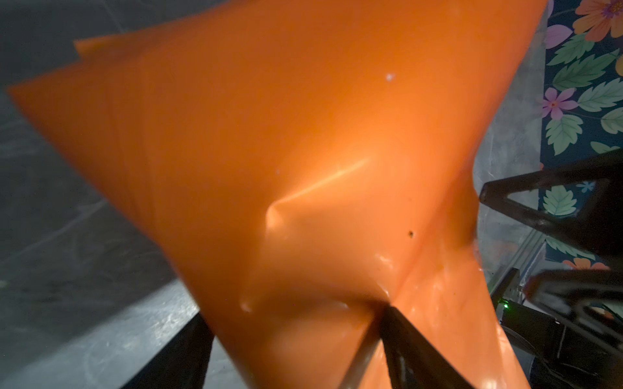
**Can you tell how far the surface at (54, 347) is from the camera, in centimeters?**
8.4 centimeters.

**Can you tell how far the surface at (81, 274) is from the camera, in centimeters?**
8.5 centimeters.

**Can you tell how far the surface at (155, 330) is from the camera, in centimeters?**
10.1 centimeters.

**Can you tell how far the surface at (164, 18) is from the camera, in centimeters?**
8.7 centimeters.

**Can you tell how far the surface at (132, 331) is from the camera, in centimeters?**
9.6 centimeters.

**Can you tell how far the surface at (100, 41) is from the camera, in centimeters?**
7.9 centimeters.

